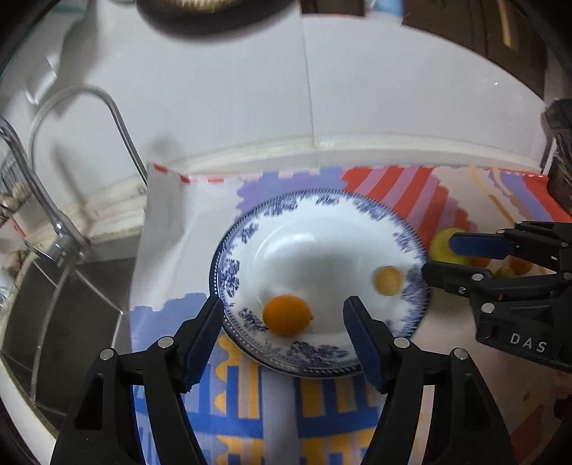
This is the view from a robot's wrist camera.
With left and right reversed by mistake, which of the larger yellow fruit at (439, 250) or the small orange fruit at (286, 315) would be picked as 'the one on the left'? the larger yellow fruit
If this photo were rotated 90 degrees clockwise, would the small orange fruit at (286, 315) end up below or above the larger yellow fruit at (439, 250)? above
